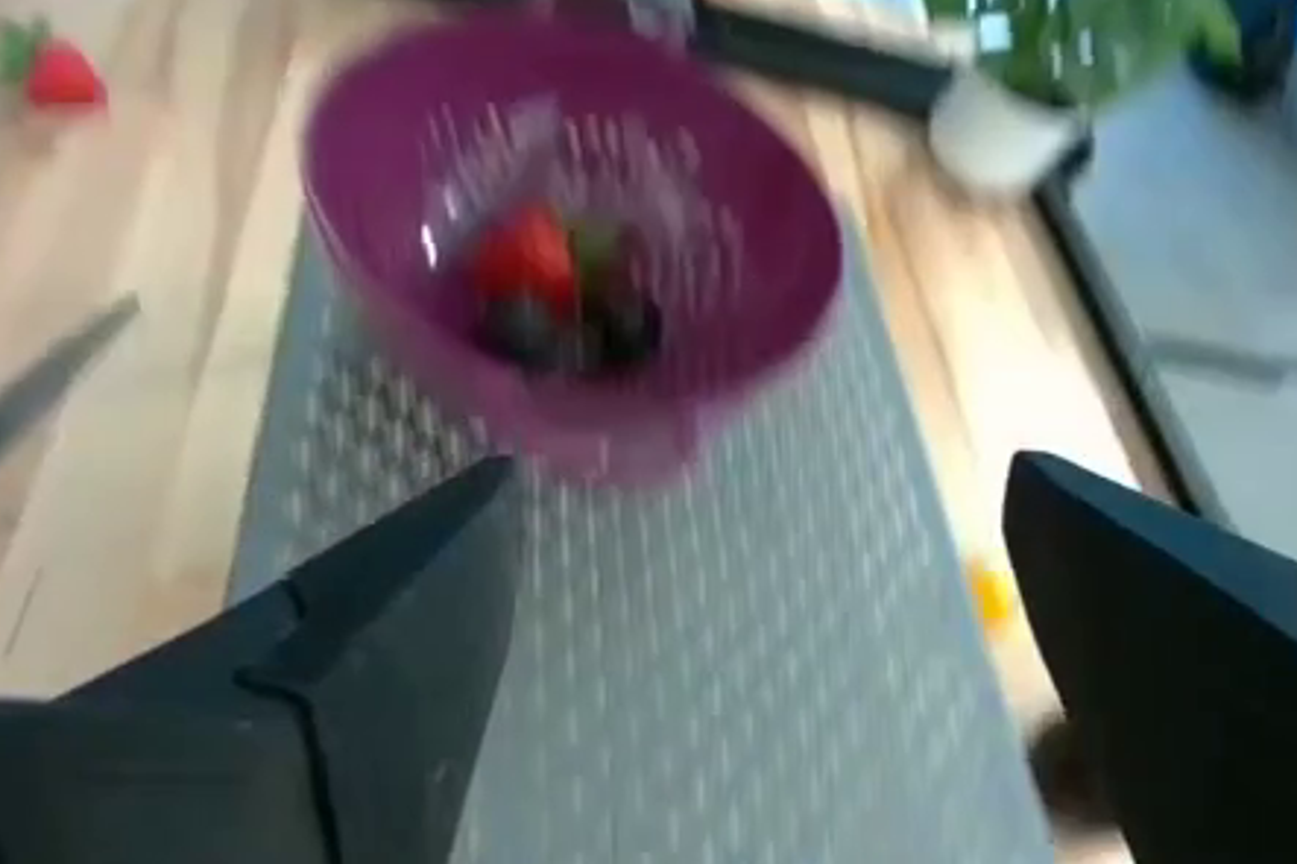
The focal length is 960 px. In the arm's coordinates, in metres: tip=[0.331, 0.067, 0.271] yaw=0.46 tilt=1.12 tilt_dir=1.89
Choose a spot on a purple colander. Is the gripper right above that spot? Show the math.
Purple colander: at (572, 262)
Going straight down, the gripper lands at: (559, 853)
Gap right in the picture ≈ -0.017 m
Gap up in the picture ≈ 0.160 m
Picture right, in the arm's axes = (cos(yaw), sin(yaw)) = (cos(0.46), sin(0.46)) = (0.896, 0.444)
Picture up, in the arm's axes = (-sin(yaw), cos(yaw)) = (-0.444, 0.896)
Move = gap right × picture right + gap up × picture up = -0.017 × (0.896, 0.444) + 0.160 × (-0.444, 0.896) = (-0.086, 0.136) m
New position = tip + move = (0.331, 0.067) + (-0.086, 0.136) = (0.245, 0.203) m
Distance to move = √((-0.086)² + 0.136²) = 0.161 m
Lined up (within 0.02 m)? 0.161 ≥ 0.02, so no
